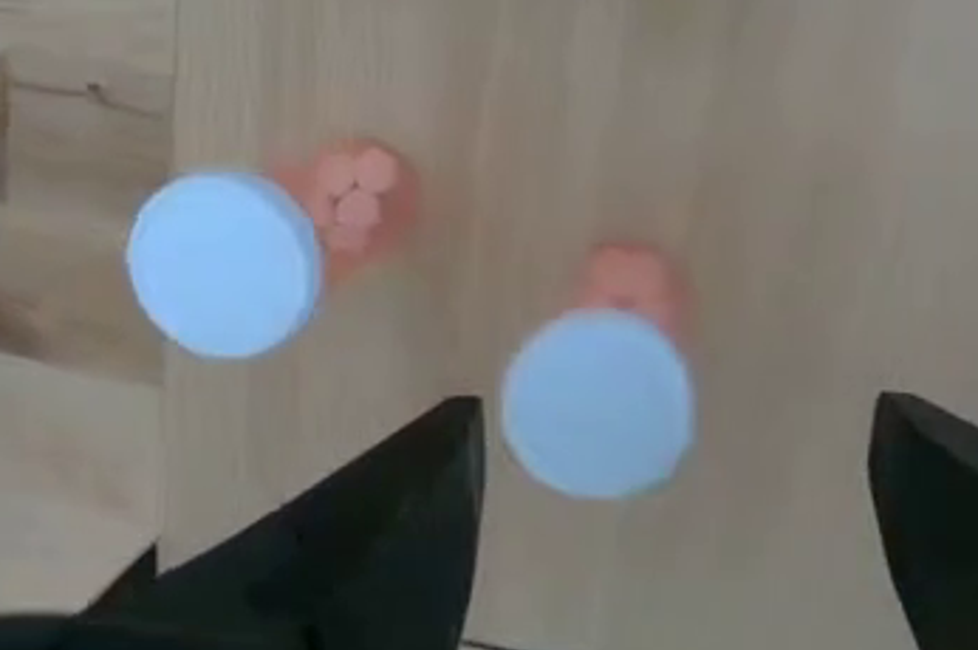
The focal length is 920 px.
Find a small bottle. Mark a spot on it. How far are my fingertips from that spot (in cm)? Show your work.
Where the fingertips would meet: at (682, 436), depth ≈ 10.9 cm
Small bottle: at (250, 241), depth ≈ 12.6 cm
Forward = object depth - fingertip depth = 12.6 - 10.9 = 1.7 cm
Right of the fingertips ≈ -5.8 cm
Down from the fingertips ≈ -2.4 cm
Total distance = √(forward² + right² + down²) = √(1.7² + (-5.8)² + (-2.4)²) = 6.5 cm
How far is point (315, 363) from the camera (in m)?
0.20
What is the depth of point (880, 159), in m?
0.17
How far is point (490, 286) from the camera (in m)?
0.19
